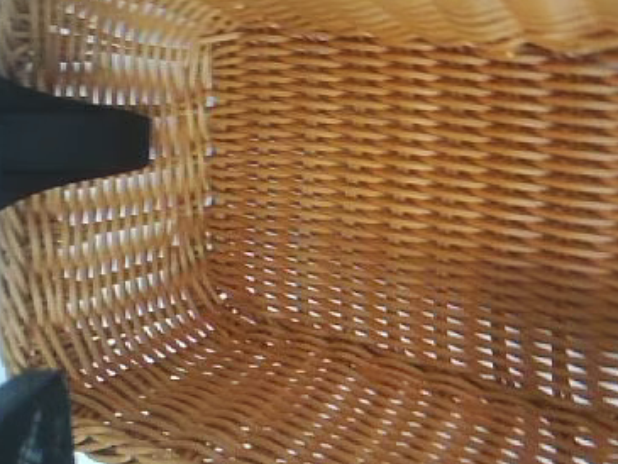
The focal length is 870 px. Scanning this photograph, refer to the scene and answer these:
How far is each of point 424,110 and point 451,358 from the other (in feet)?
0.301

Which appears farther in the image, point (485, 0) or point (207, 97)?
point (207, 97)

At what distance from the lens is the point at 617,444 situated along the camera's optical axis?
27.1 cm

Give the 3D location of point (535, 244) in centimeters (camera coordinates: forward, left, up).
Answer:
(28.2, -7.7, -0.5)

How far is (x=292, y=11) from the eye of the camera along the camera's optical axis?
31.0 cm

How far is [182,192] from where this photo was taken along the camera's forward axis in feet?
1.192

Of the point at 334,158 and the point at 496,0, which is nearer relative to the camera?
the point at 496,0

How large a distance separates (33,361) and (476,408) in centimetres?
16.3

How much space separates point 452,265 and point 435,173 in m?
0.034

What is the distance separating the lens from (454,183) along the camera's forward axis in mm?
298

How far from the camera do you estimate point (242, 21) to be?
347 millimetres

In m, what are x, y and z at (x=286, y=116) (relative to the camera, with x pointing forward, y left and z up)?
(0.344, 0.009, 0.047)

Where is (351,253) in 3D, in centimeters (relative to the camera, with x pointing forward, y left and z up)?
(33.4, -1.7, -0.9)

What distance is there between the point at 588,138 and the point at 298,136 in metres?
0.122

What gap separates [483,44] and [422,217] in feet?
0.221

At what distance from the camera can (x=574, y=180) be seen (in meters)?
0.268

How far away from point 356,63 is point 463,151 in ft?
0.182

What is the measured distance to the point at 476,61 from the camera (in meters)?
0.285

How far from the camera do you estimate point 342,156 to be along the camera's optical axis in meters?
0.329

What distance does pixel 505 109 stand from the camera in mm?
281

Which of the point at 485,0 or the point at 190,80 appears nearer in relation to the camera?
the point at 485,0
